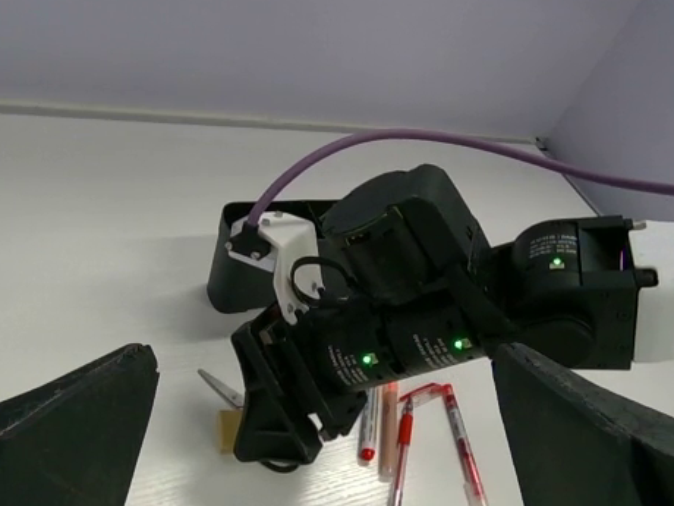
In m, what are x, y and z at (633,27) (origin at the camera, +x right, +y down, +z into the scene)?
(0.471, -0.356, 0.918)

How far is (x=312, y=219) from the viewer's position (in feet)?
1.71

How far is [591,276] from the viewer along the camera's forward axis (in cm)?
27.3

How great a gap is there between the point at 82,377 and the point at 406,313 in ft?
0.72

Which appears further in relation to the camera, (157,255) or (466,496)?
(157,255)

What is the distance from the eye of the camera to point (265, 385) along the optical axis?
0.35 m

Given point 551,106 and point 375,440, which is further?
point 551,106

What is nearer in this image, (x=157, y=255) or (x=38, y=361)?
(x=38, y=361)

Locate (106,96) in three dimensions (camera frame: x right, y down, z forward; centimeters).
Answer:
(-28.0, -18.9, 71.0)

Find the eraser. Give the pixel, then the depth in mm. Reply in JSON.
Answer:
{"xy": [227, 434], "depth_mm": 440}

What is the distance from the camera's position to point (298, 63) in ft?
2.55

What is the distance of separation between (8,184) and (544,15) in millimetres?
751

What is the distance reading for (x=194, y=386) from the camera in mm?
465

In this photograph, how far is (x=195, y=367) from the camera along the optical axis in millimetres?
478

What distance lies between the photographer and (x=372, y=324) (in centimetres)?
32.6

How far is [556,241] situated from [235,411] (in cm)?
28.7

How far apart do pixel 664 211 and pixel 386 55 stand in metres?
0.49

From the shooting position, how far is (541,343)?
0.925 ft
